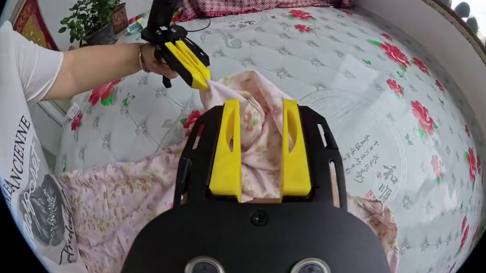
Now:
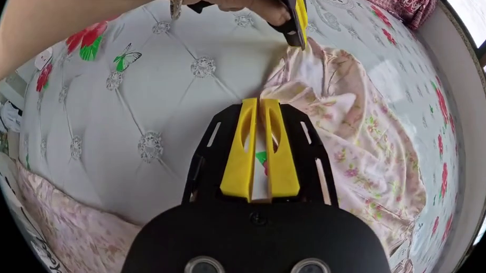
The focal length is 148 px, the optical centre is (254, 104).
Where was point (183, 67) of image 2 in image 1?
[152, 96]
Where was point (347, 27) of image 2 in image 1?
[249, 41]
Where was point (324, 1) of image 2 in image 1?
[235, 31]
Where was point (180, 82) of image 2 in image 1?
[151, 102]
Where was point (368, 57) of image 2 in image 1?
[264, 53]
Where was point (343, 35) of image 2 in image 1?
[243, 49]
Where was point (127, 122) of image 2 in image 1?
[131, 123]
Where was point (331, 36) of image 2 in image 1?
[231, 54]
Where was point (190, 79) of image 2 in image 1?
[155, 100]
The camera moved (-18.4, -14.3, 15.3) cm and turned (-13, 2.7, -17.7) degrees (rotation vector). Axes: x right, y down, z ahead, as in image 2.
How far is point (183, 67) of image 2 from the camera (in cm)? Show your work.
In image 1: (152, 96)
Lens distortion: too large to triangulate
Depth by eye ≈ 17.5 cm
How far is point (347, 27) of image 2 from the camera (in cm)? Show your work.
In image 1: (249, 41)
Lens distortion: too large to triangulate
Depth by eye ≈ 29.5 cm
